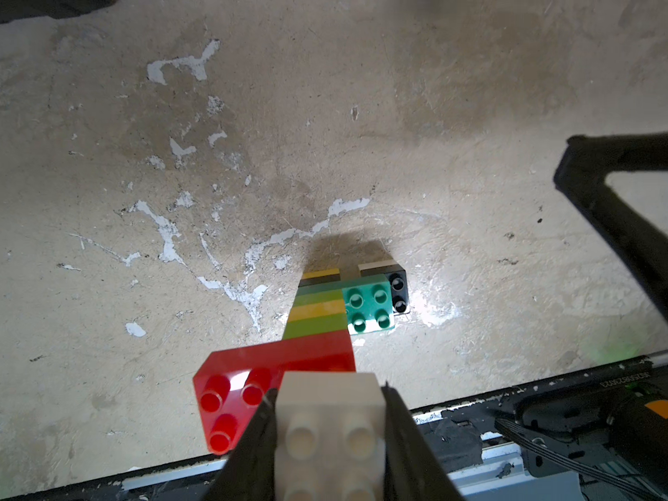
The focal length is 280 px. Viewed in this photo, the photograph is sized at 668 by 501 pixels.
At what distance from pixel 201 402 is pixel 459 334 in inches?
8.68

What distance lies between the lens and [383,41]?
8.49 inches

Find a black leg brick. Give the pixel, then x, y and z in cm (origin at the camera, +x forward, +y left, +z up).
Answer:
(398, 294), at (20.6, -4.7, -3.0)

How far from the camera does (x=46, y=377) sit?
253 millimetres

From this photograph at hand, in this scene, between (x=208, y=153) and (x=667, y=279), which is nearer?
(x=667, y=279)

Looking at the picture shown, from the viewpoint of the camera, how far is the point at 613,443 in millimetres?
254

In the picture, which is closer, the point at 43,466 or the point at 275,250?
the point at 275,250

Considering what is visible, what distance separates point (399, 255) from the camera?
24.2 cm

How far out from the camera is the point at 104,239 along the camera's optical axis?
0.235m

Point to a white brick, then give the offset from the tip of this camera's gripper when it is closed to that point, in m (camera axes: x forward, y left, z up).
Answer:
(329,429), offset (-0.019, 0.001, 0.003)

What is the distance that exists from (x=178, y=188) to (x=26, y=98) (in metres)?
0.130

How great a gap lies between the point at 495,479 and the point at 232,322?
11.30 inches

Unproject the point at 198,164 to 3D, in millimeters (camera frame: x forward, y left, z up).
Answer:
(227, 111, 66)

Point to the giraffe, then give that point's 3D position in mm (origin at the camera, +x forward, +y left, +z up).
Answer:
[320,312], at (152, 7, -31)

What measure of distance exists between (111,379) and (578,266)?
0.427 metres

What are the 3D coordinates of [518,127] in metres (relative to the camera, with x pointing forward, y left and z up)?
(0.228, -0.150, 0.094)

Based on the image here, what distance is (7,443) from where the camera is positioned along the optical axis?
262 mm

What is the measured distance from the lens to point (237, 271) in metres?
0.241

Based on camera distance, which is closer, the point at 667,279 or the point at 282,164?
the point at 667,279

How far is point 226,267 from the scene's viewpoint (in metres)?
0.241
